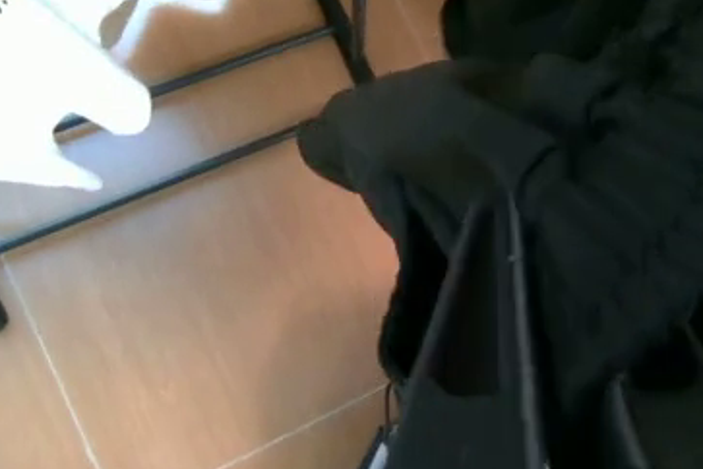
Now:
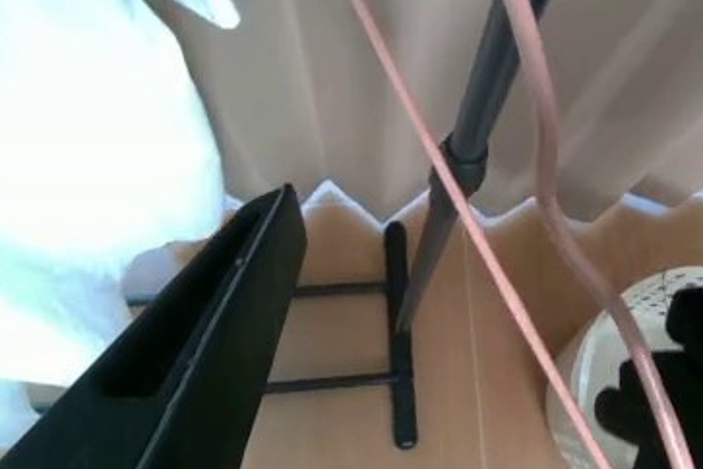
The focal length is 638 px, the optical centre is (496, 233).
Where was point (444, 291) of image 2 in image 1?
[382, 21]
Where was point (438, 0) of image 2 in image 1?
out of view
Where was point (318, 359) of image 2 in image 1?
[294, 111]
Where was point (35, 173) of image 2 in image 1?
out of view
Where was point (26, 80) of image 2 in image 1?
out of view
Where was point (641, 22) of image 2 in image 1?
out of view
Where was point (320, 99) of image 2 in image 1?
out of view
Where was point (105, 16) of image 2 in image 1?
out of view
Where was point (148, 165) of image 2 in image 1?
out of view
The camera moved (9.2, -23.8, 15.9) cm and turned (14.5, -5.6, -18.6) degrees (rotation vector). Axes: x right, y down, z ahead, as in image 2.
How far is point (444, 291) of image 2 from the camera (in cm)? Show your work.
In image 1: (382, 21)
Lens distortion: small
Corrected for the turn = (382, 21) rotated by (-14.5, 5.6, 18.6) degrees = (493, 175)
Disparity in y = 175 - 291 = -116 px
Pixels from centre = 175 - 233 = -58 px
Depth = (focal length * move down - pixels from centre * move ahead) / disparity = (638 * (-23.8) - (-58) * 15.9) / (-116) = (-15184.4 - (-922.2)) / (-116) = -14262.2 / (-116) = 123.0 cm
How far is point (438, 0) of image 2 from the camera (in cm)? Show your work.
In image 1: out of view, so can't triangulate
Depth by eye: about 59.9 cm
